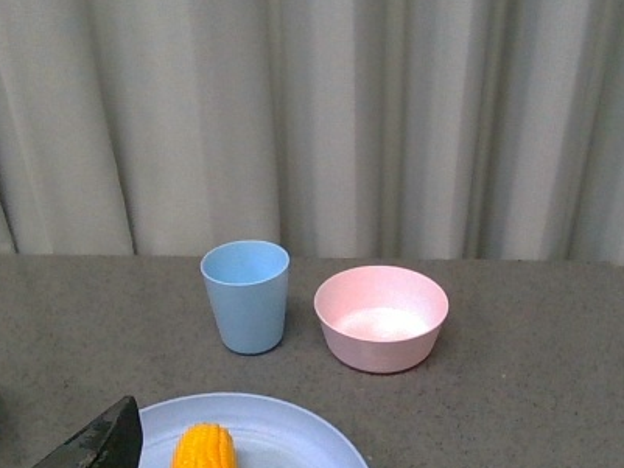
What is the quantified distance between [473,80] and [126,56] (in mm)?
348

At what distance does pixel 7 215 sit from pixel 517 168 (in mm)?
594

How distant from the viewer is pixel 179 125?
0.659 meters

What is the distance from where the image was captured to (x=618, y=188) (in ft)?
2.220

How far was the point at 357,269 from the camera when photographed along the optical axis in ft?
2.002

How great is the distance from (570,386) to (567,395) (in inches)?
0.51

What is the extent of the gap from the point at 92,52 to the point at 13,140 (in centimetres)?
14.2

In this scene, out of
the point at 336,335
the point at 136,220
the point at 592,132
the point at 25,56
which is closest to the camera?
the point at 336,335

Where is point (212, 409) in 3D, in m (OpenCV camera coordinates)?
(-0.075, 0.133, 0.463)

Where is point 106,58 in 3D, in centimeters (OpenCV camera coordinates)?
(-20.8, -17.7, 64.4)

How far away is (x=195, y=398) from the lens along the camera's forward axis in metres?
0.463

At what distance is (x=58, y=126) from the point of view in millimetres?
656

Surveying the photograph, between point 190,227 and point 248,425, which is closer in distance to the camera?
point 248,425

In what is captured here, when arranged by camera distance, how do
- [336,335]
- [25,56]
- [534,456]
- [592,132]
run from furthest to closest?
[592,132]
[25,56]
[336,335]
[534,456]

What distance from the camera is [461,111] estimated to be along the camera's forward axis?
2.083 feet

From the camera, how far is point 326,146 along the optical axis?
2.183ft

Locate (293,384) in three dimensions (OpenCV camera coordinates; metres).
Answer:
(-0.016, 0.129, 0.521)

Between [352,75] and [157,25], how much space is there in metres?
0.193

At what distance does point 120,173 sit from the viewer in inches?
27.84

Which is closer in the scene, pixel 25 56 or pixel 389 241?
pixel 25 56

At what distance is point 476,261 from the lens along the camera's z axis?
27.74 inches

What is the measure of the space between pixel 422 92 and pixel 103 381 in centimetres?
42.0

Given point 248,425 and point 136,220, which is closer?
point 248,425
